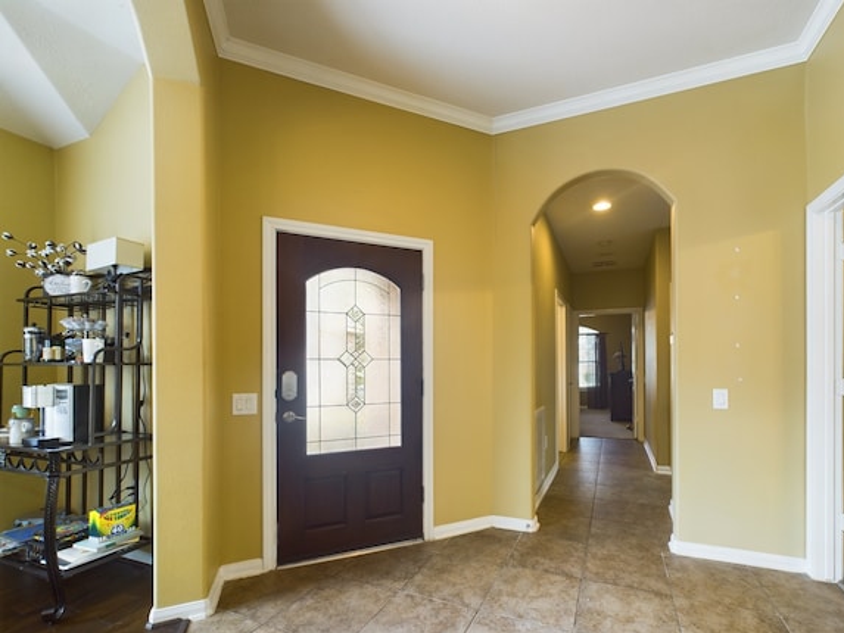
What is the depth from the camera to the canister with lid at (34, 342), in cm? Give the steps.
Edges: (34, 324), (34, 361)
Actual size across the line of sight: about 22.0 cm
Size in the image = 361 - 324 = 37 px
Focal length: about 400 px
Depth = focal length * actual size / size in the image = 400 * 22.0 / 37 = 237.8 cm
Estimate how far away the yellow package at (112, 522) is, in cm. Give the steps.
Edges: (88, 525), (137, 515)
Actual size across the line of sight: about 27.6 cm
Size in the image = sqrt((137 - 88)^2 + (525 - 515)^2) = 50 px
Depth = focal length * actual size / size in the image = 400 * 27.6 / 50 = 220.8 cm
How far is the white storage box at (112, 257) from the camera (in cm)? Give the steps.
Edges: (85, 254), (145, 255)
Actual size across the line of sight: about 32.4 cm
Size in the image = sqrt((145 - 85)^2 + (255 - 254)^2) = 60 px
Depth = focal length * actual size / size in the image = 400 * 32.4 / 60 = 216.0 cm
